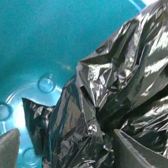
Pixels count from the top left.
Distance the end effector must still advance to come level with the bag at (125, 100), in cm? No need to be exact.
1 cm
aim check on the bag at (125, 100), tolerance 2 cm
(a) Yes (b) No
(b) No
